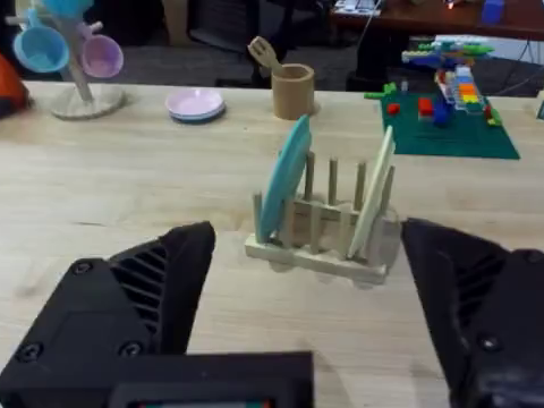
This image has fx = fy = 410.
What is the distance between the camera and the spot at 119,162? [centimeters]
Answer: 50.8 cm, roughly.
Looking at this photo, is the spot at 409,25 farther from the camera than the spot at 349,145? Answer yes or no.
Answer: Yes.
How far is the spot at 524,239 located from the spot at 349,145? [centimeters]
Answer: Best guess: 22.6 cm.
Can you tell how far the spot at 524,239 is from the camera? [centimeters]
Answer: I'd say 38.1 cm.
